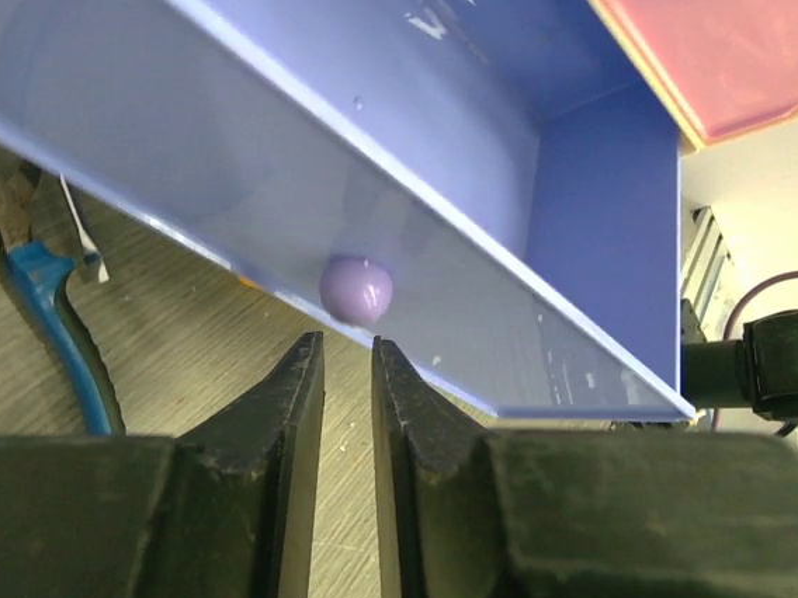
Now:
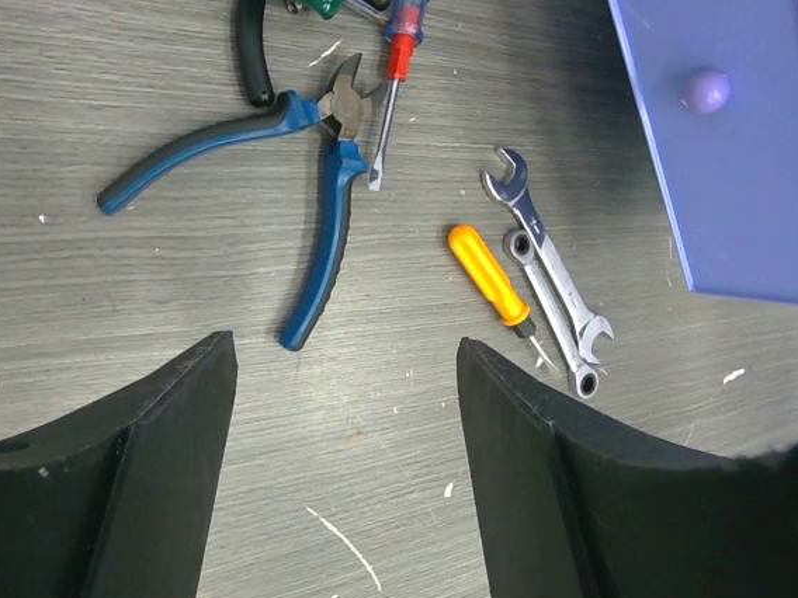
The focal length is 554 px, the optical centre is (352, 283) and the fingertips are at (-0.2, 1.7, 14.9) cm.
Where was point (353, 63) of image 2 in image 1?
out of view
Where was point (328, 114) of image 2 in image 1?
out of view
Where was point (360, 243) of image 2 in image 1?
[131, 349]
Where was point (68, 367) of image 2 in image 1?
out of view
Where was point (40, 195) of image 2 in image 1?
out of view
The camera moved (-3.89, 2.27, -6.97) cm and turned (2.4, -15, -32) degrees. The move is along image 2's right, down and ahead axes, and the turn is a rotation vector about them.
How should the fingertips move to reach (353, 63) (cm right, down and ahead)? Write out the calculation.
Same point in image 1: out of view, so can't triangulate
Depth ≈ 27.8 cm
Right of the camera = (x − centre x) × depth / focal length = (353 − 352) × 27.8 / 554 = 0.1 cm
Down from the camera = (y − centre y) × depth / focal length = (63 − 283) × 27.8 / 554 = -11.0 cm
From the fingertips = (right, down, depth) − fingertips = (0.1, -11.0, 27.8) − (-0.2, 1.7, 14.9) = (0.3, -12.7, 12.9) cm
Between the fingers? no
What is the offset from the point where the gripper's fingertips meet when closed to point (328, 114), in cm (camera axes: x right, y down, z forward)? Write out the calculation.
Same point in image 1: out of view, so can't triangulate
Depth ≈ 27.4 cm
Right of the camera = (x − centre x) × depth / focal length = (328 − 352) × 27.4 / 554 = -1.2 cm
Down from the camera = (y − centre y) × depth / focal length = (114 − 283) × 27.4 / 554 = -8.4 cm
From the fingertips = (right, down, depth) − fingertips = (-1.2, -8.4, 27.4) − (-0.2, 1.7, 14.9) = (-1.0, -10.1, 12.5) cm
Between the fingers? no
